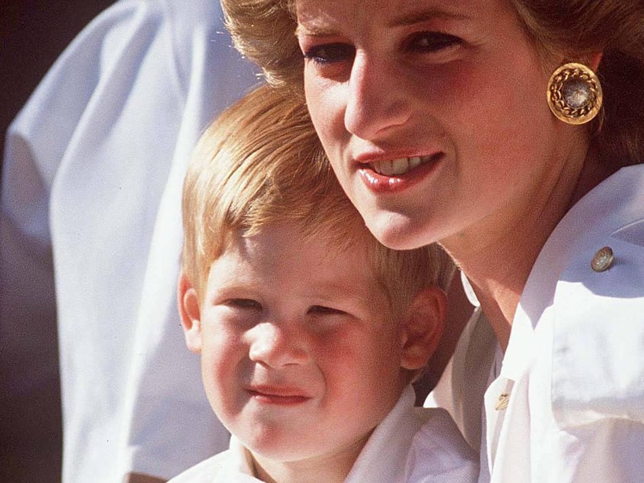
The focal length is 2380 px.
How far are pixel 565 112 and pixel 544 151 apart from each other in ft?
0.25

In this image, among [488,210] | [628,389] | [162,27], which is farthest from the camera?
[162,27]

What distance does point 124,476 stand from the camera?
452cm

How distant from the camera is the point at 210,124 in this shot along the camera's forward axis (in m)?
4.50

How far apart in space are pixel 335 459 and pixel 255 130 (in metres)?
0.54

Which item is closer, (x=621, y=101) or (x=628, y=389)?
(x=628, y=389)

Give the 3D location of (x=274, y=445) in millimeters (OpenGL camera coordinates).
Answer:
(-68, -297, -3459)

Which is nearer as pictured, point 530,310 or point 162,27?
point 530,310

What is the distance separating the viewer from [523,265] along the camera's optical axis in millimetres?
3350

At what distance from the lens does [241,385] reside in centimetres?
353

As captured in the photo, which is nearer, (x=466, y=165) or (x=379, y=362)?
(x=466, y=165)

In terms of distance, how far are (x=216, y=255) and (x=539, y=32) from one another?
2.80 feet

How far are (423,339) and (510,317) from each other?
1.01ft

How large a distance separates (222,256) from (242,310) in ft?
0.36

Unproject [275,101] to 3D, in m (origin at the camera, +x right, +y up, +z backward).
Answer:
(-0.08, 0.23, -3.89)

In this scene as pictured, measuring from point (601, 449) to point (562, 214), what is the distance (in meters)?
0.66

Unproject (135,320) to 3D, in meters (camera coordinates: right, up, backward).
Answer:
(-0.40, -0.17, -5.05)

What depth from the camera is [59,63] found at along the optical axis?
6.05 meters

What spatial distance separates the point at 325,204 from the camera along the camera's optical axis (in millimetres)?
3545

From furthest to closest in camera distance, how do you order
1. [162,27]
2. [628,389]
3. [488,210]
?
[162,27]
[488,210]
[628,389]

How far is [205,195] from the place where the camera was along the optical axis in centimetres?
374

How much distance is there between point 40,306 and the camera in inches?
254

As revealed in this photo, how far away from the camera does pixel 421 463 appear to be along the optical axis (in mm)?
3529
